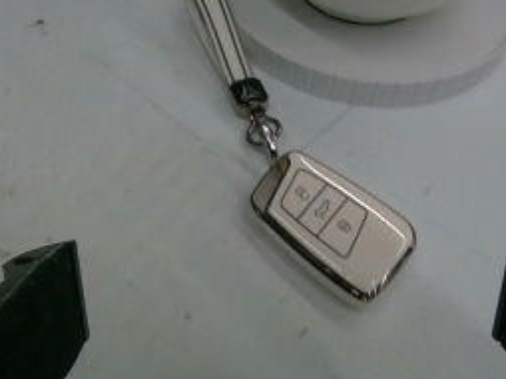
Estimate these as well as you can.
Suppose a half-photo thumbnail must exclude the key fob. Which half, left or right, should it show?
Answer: Left
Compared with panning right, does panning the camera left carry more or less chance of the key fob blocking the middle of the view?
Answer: Less
